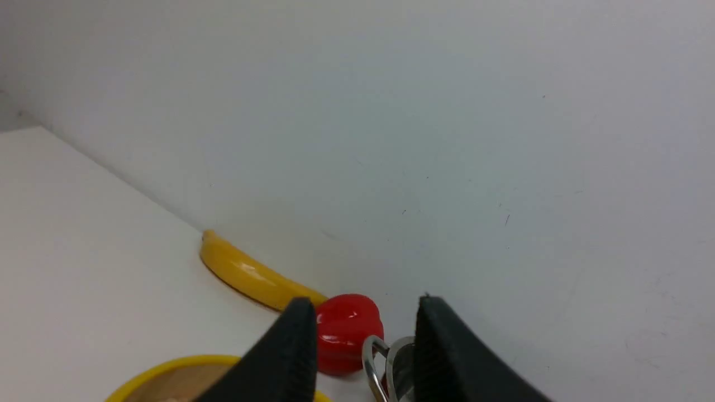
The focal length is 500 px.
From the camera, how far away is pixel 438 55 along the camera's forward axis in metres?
0.51

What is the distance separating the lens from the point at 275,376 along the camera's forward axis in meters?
0.08

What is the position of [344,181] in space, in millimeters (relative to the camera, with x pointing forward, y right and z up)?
(548, -16, 28)

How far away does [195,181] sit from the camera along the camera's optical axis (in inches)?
21.30

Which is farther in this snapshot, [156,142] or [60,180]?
[156,142]

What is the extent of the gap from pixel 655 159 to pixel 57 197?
580mm

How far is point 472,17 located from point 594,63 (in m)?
0.13

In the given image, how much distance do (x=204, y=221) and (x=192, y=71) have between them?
0.527ft

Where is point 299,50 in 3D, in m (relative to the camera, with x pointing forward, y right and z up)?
(0.507, -0.060, 0.158)

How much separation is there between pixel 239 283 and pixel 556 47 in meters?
0.39

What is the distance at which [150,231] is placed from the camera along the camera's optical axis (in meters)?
0.48

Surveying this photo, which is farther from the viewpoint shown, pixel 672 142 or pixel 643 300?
pixel 643 300

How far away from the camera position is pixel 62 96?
0.51 meters

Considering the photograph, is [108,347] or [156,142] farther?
[156,142]

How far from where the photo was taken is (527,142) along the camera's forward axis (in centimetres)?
53.4

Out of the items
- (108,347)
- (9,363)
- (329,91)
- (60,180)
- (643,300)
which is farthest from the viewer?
(643,300)

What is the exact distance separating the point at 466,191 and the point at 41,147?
42.2cm

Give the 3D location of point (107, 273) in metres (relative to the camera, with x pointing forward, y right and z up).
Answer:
(0.395, -0.196, -0.052)

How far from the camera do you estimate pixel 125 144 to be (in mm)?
524

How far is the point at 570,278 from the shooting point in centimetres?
58.3

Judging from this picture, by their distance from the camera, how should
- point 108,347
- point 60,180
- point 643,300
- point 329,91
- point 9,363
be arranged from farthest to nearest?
point 643,300
point 329,91
point 60,180
point 108,347
point 9,363

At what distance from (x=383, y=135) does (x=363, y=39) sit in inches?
3.87

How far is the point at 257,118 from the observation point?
1.728 feet
